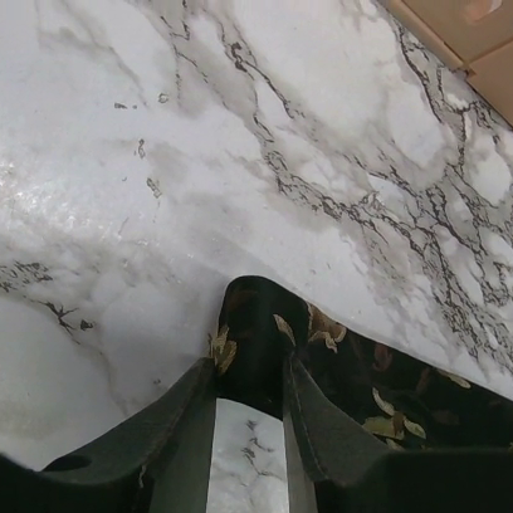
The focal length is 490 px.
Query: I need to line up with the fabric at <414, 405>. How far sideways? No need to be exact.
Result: 6 cm to the right.
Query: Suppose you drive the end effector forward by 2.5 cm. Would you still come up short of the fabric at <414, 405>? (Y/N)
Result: N.
